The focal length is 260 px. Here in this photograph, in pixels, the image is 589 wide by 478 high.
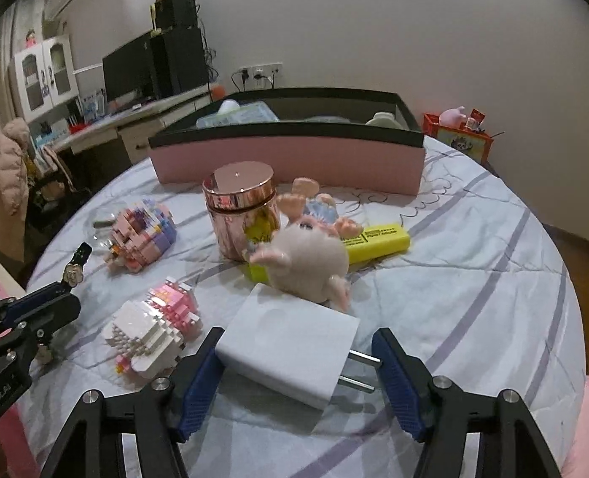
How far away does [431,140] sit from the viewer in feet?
1.062

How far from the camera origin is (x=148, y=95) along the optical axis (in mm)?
1249

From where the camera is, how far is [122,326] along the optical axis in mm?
100

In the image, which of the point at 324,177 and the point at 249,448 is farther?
the point at 324,177

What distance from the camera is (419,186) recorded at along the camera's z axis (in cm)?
22.3

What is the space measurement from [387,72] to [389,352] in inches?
53.30

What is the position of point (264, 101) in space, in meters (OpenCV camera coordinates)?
(-0.051, -0.240, 0.404)

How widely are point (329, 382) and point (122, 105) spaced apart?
2.064 m

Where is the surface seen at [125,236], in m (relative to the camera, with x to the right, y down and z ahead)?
(-0.125, -0.005, 0.163)

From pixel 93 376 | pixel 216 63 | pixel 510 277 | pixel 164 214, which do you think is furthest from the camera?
pixel 216 63

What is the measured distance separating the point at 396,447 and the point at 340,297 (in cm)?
7.0

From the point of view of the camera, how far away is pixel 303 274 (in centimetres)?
10.4

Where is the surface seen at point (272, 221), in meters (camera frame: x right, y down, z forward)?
(-0.014, -0.011, 0.160)

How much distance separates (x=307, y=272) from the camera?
10.3 cm

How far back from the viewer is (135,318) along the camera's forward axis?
0.104 meters

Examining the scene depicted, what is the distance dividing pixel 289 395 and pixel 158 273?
0.406 ft

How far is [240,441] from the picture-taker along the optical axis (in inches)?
3.19

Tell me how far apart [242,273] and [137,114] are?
1156 mm

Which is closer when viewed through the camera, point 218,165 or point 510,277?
point 510,277

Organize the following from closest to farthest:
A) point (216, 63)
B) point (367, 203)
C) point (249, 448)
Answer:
1. point (249, 448)
2. point (367, 203)
3. point (216, 63)

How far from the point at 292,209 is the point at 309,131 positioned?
107mm

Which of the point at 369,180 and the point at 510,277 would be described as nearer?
the point at 510,277

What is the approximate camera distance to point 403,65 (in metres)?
0.979
